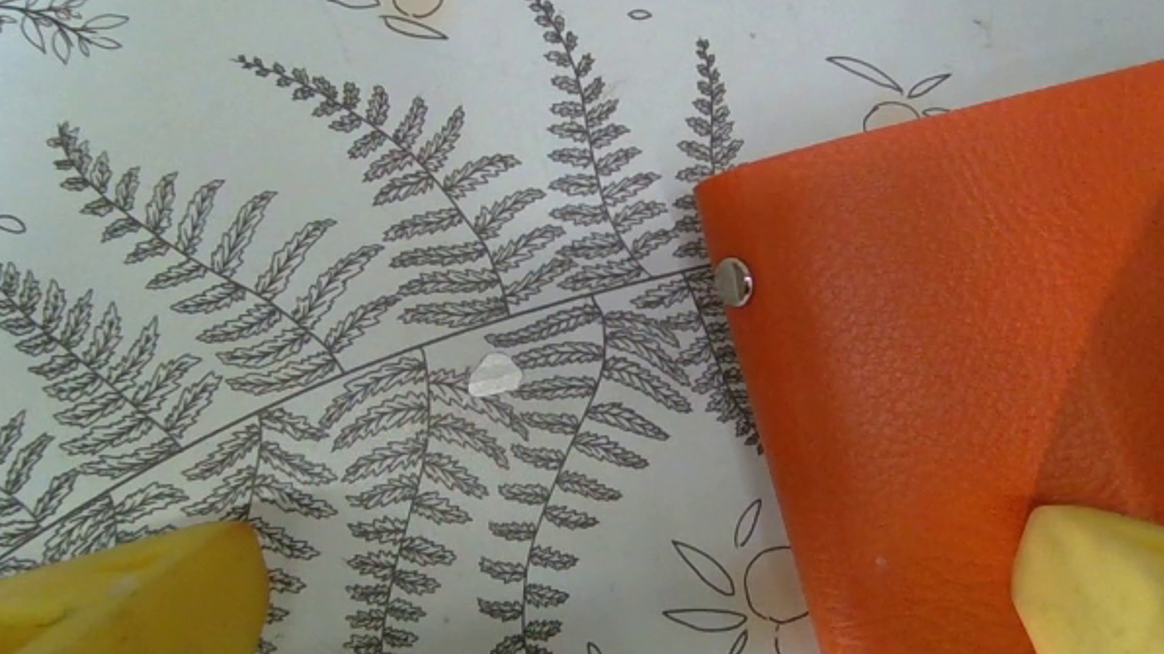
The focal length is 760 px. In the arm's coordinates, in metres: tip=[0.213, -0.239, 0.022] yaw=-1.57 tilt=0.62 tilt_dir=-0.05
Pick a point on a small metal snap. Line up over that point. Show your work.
Small metal snap: pixel (731, 274)
Going straight down, the gripper lands at: (639, 537)
Offset right in the image ≈ 0.012 m
Offset up in the image ≈ 0.035 m
Image right, in the arm's axes = (cos(yaw), sin(yaw)) = (cos(-1.57), sin(-1.57)) = (0.001, -1.000)
Image up, in the arm's axes = (-sin(yaw), cos(yaw)) = (1.000, 0.001)
Move = offset right * image right + offset up * image up = 0.012 * (0.001, -1.000) + 0.035 * (1.000, 0.001) = (0.035, -0.012) m
Goal = tip + move = (0.213, -0.239) + (0.035, -0.012) = (0.248, -0.251) m
Distance to move = sqrt(0.035^2 + (-0.012)^2) = 0.037 m
Lined up before moving (within 0.02 m)? 0.037 >= 0.02, so no
